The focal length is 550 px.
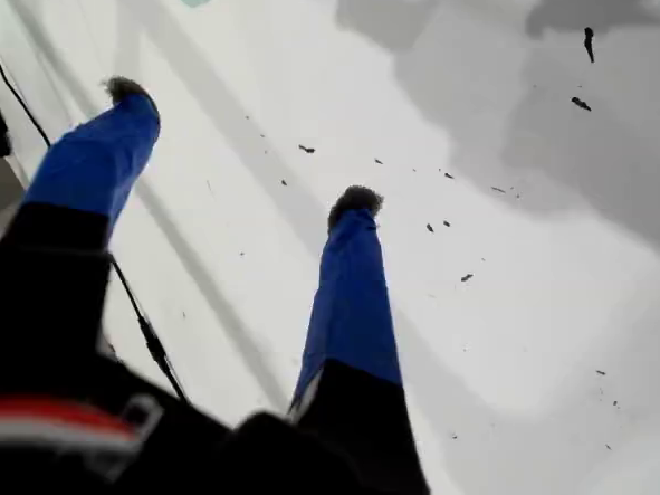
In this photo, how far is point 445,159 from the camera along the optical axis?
0.204m

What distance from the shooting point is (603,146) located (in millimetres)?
164

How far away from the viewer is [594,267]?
18.3 cm

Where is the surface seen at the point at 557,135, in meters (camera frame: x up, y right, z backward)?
(0.035, 0.071, -0.171)

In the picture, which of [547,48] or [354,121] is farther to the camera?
[354,121]

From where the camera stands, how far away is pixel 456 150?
19.9cm

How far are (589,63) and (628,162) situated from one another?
31 millimetres

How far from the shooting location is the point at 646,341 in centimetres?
18.4

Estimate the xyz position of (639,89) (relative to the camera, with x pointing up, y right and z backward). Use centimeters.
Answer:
(4.3, 8.4, -15.0)

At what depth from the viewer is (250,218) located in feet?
1.041

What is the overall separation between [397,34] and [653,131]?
0.090 meters

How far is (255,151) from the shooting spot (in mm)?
284

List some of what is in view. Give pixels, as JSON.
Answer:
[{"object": "thin black cable", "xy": [145, 333]}]

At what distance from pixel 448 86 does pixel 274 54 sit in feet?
0.290

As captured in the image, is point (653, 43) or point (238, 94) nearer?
point (653, 43)

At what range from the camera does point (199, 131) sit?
1.024 feet

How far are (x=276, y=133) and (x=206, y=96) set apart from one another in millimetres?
54

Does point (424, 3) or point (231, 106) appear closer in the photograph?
point (424, 3)
